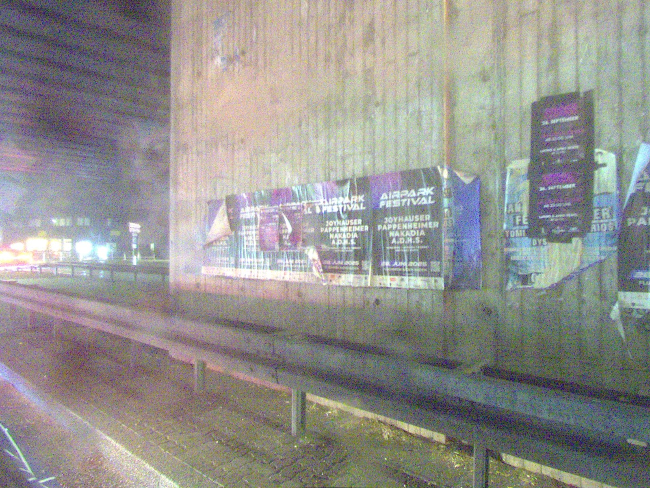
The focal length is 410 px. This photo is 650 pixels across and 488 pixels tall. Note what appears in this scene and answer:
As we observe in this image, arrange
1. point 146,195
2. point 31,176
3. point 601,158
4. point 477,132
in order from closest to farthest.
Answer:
point 601,158 < point 477,132 < point 146,195 < point 31,176

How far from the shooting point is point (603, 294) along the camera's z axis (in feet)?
6.97

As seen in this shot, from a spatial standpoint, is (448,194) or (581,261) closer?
(581,261)

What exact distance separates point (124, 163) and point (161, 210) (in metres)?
14.2

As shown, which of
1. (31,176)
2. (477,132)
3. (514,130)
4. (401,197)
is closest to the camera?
(514,130)

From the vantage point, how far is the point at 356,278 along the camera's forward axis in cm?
317

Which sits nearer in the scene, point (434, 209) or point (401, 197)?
point (434, 209)

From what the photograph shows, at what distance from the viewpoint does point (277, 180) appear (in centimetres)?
378

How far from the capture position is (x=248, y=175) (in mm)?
4109

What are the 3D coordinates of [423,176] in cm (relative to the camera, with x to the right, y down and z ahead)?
(70, -46, 282)

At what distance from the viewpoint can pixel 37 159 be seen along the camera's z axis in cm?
1609

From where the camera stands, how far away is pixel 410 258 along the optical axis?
2885 mm

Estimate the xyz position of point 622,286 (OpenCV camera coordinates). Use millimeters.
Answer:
(1550, 212, 2069)

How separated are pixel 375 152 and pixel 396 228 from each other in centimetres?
61

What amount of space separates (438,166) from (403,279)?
0.81m

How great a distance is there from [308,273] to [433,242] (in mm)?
1191

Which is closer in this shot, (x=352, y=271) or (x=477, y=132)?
(x=477, y=132)

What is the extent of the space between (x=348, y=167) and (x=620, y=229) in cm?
188

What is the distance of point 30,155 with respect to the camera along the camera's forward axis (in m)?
15.6

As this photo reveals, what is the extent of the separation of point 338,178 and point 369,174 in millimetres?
299

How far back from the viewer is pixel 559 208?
2.27 metres

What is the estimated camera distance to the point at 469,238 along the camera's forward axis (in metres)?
2.68

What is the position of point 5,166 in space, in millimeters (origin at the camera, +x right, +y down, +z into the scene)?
(-13498, -3185, 17510)
